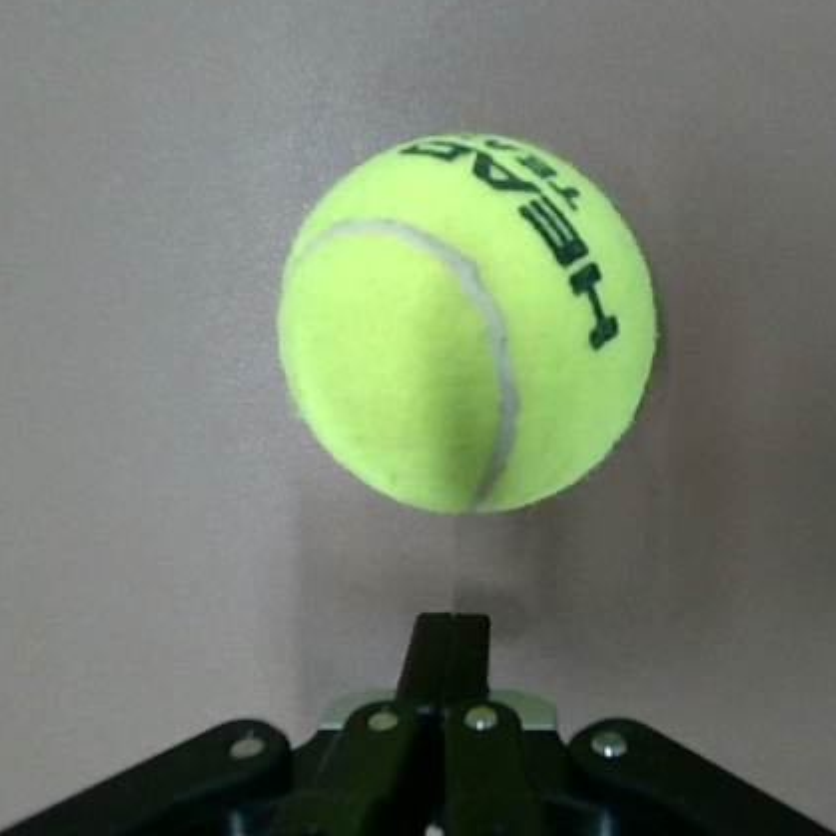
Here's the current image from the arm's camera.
[request] Give me the width of the yellow-green tennis ball at (467, 316), please.
[reply] 64 millimetres
[request] Can you tell how far the yellow-green tennis ball at (467, 316) is from the camera?
[reply] 114 millimetres
